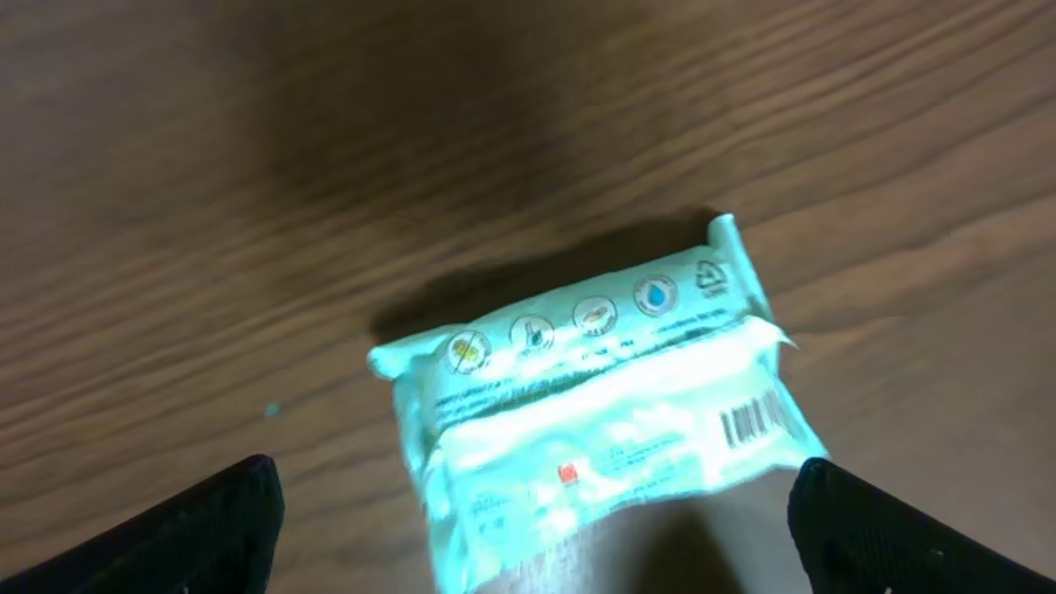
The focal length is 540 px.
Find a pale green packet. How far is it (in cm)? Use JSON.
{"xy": [479, 372], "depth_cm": 15.2}
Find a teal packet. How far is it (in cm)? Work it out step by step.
Position in the image: (596, 403)
Endpoints: (410, 472), (781, 333)
Size in pixels = sqrt((781 - 410)^2 + (472 - 333)^2) = 396 px
Physical size: about 11.8 cm
Depth = focal length * physical size / size in pixels = 540 * 11.8 / 396 = 16.1 cm
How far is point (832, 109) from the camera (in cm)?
17.8
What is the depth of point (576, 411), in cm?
15.1
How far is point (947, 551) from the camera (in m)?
0.062
